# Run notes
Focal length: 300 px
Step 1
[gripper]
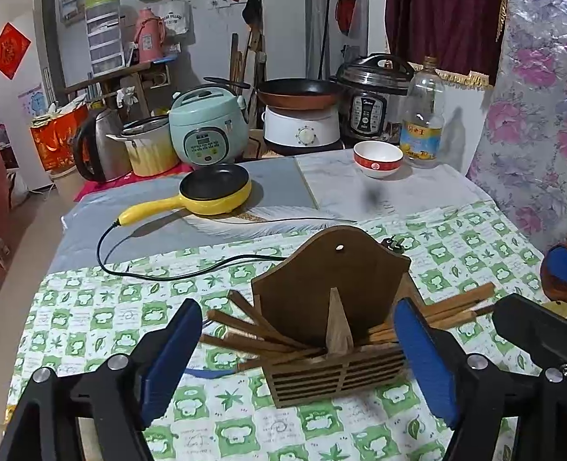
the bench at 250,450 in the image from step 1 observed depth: 24.6 centimeters
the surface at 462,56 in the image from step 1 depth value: 58.4 centimeters
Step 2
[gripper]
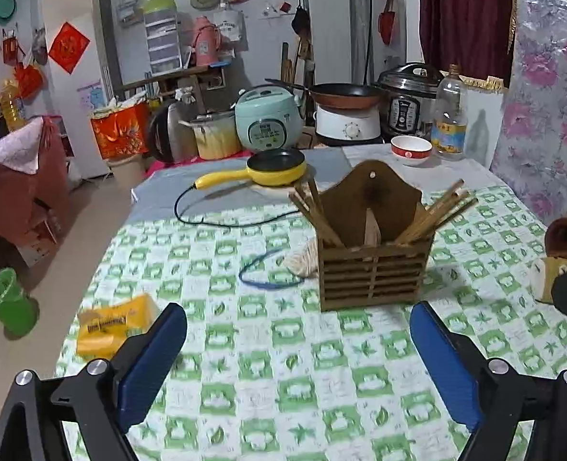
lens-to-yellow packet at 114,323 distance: 31.7 centimeters
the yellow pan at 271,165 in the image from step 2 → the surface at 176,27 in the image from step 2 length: 166.1 centimeters
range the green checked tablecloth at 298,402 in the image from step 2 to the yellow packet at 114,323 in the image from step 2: 24.4 centimeters
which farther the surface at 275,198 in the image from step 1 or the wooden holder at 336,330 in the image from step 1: the surface at 275,198 in the image from step 1
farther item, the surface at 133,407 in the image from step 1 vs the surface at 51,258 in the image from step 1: the surface at 51,258 in the image from step 1
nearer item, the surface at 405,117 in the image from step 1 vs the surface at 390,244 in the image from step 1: the surface at 390,244 in the image from step 1
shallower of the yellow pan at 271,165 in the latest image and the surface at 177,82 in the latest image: the yellow pan at 271,165 in the latest image
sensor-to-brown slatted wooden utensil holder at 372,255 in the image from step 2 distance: 34.0 centimeters
